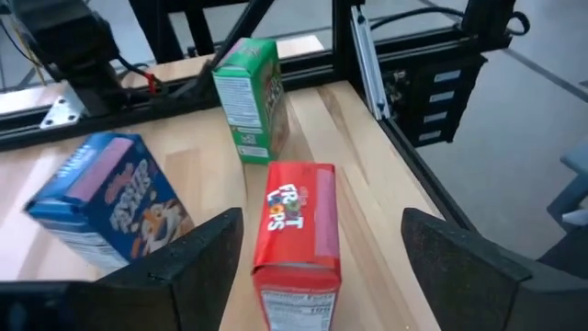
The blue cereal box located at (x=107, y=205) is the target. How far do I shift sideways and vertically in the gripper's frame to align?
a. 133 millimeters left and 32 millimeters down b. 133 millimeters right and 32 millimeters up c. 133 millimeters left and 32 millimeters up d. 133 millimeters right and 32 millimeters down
a

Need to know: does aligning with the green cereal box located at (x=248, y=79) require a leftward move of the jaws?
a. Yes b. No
a

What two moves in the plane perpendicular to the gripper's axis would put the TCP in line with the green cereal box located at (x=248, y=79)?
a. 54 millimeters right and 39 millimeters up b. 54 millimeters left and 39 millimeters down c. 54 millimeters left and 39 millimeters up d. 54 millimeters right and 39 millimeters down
c

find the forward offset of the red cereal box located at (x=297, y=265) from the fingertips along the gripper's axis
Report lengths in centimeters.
1.4 centimeters.

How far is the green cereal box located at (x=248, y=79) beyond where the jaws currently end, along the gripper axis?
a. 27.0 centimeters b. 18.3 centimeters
b

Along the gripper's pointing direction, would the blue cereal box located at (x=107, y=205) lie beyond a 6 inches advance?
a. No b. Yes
a

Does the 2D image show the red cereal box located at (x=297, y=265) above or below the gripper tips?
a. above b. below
b

